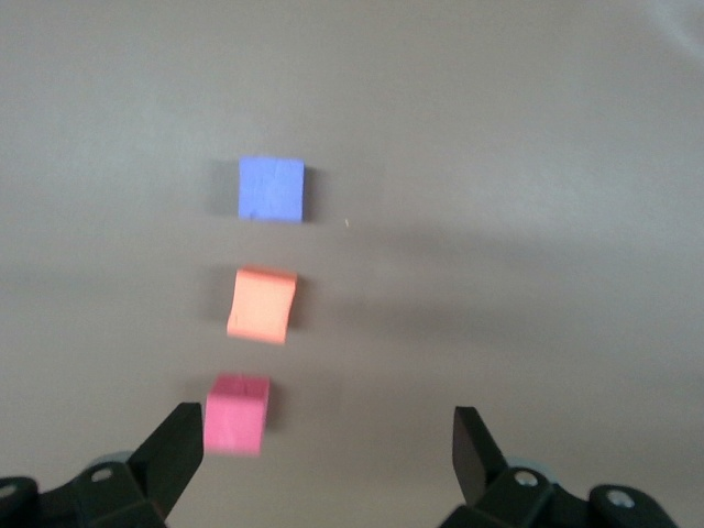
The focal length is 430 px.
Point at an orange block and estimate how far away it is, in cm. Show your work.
Location: (263, 306)
Opposite edges: (255, 340), (268, 270)
Apparent span = √((268 − 255)² + (340 − 270)²) = 71 px
Physical span ≈ 7.8 cm
Distance = focal length × physical span / apparent span = 430 × 7.8 / 71 = 47.2 cm
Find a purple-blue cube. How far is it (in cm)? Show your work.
Location: (273, 188)
Opposite edges: (239, 188), (304, 190)
Apparent span = √((304 − 239)² + (190 − 188)²) = 65 px
Physical span ≈ 6.3 cm
Distance = focal length × physical span / apparent span = 430 × 6.3 / 65 = 41.7 cm
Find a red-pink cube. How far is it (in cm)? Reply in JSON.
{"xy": [237, 415], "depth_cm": 44.7}
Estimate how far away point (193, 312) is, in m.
0.48
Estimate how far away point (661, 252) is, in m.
0.53
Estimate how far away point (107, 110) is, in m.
0.44
